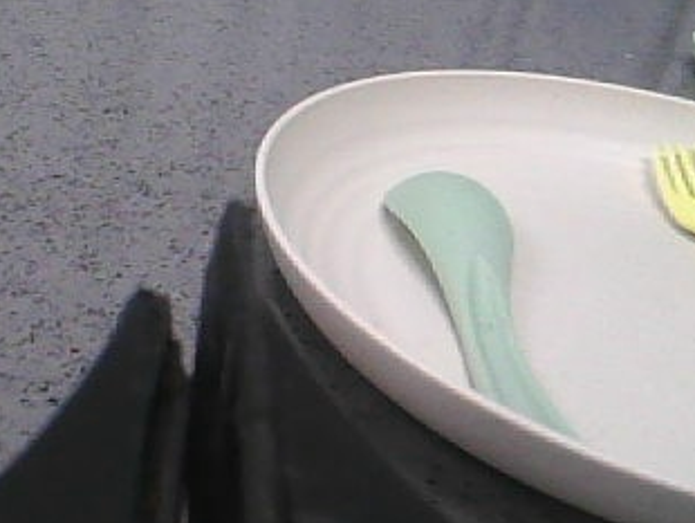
Input: Find the real distance, not the image one, between the spot at <543, 481> and the spot at <626, 133>. Use cm. Leave out the unit.
Output: 20.6
Input: Can you measure the spot at <451, 261> to the spot at <265, 450> (cm)? Leave out the unit.
Output: 22.7
Input: From the camera's point of view, which is nearer: the spot at <265, 450> or the spot at <323, 122>?
Output: spot at <265, 450>
Input: How far does the spot at <404, 443> lie from the point of view of this shot (cm)? Leave out the unit.
Output: 25.8
Input: Find the distance between the spot at <543, 481> and the camera. Use cm. Leave out the unit.
Output: 23.7
Input: Straight-line distance, the spot at <391, 90> to the spot at <323, 122> (cm)? Leave out the unit.
Output: 3.9
Input: Tell me how far into the scene the spot at <451, 261> sits, measured from the camera. Use cm. Leave out the unit.
Output: 31.2
